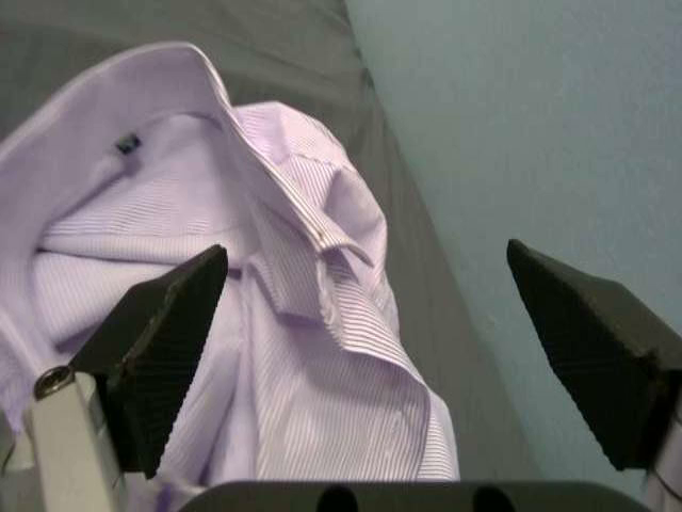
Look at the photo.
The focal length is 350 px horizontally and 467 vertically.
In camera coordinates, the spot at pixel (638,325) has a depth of 75mm.
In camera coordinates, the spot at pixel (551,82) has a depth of 375mm.
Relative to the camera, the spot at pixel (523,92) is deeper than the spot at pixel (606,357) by 323mm.
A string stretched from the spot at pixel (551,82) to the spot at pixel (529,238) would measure 129mm.
